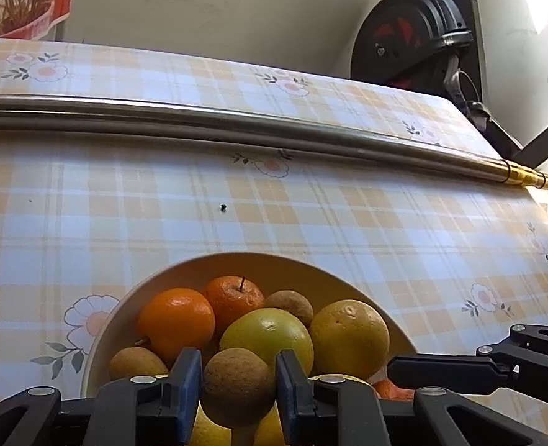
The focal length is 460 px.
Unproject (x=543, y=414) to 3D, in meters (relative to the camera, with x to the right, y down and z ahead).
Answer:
(0.222, 0.150, 0.308)

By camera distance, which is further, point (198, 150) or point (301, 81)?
point (301, 81)

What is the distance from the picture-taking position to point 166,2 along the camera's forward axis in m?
1.308

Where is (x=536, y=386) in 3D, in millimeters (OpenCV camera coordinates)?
(121, 71, 177)

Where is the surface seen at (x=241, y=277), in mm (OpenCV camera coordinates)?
(-19, 32, 272)

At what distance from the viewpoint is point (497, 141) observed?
104.1 cm

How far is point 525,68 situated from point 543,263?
1041 millimetres

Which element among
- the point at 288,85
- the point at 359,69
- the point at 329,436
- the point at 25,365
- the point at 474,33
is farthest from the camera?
the point at 359,69

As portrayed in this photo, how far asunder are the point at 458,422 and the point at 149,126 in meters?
0.319

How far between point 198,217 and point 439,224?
0.238m

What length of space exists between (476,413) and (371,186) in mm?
359

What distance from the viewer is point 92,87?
0.389 meters

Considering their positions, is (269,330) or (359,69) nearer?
(269,330)

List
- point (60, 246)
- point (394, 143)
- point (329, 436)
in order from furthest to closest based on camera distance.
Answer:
point (394, 143), point (60, 246), point (329, 436)

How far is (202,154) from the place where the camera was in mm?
372

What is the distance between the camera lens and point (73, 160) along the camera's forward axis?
31.5 centimetres

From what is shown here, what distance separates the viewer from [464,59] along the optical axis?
1.139m

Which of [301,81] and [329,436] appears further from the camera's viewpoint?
[301,81]

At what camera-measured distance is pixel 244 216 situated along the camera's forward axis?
33.9 centimetres

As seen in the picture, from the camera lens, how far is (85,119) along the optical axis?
1.071ft

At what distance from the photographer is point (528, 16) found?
1199 mm

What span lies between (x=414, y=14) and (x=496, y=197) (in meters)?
0.960

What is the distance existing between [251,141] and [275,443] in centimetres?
26.3
